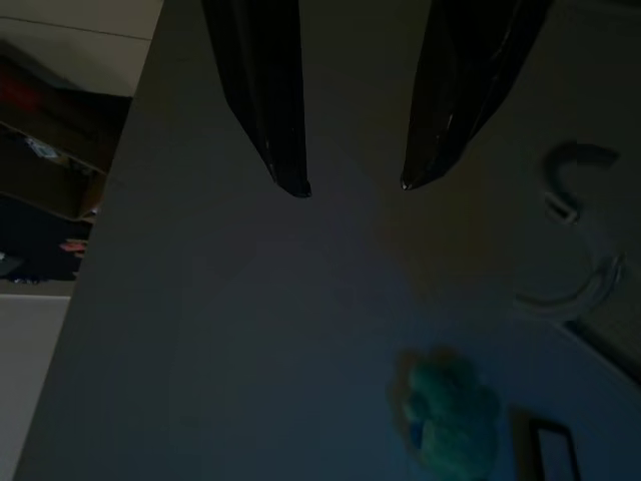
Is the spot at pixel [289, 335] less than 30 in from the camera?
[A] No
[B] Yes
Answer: B
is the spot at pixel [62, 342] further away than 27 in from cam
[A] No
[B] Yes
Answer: A
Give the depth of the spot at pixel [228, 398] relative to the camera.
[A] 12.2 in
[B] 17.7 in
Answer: A
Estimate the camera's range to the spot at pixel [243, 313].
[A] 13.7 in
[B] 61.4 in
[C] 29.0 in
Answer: A
